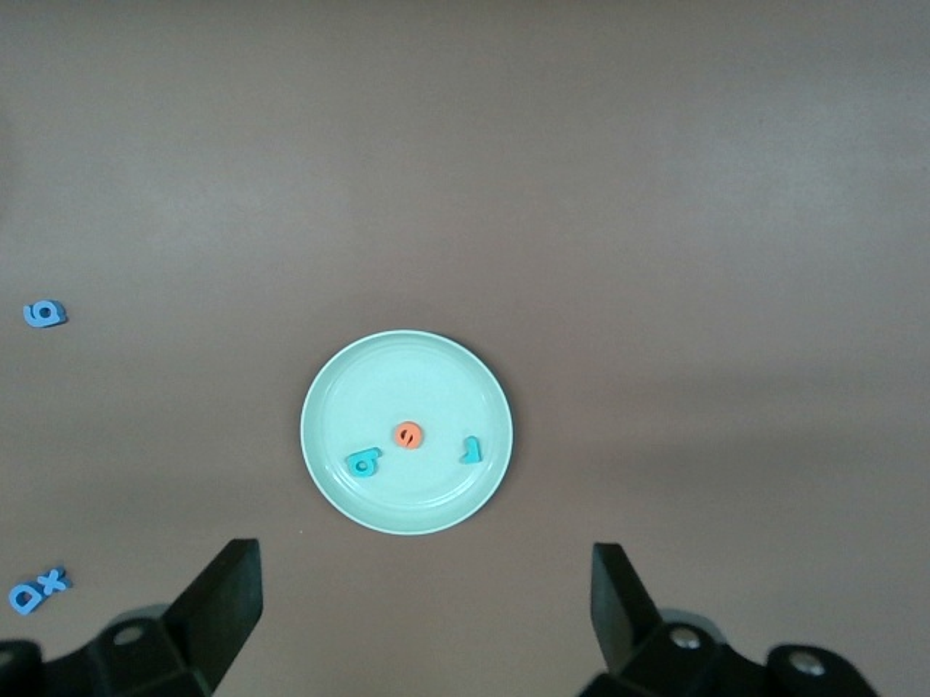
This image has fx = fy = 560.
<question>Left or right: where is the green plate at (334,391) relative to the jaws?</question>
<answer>I'd say left.</answer>
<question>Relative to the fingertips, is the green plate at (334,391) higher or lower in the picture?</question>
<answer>The green plate at (334,391) is higher in the picture.</answer>
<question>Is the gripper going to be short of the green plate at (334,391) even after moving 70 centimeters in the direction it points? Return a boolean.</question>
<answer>false</answer>
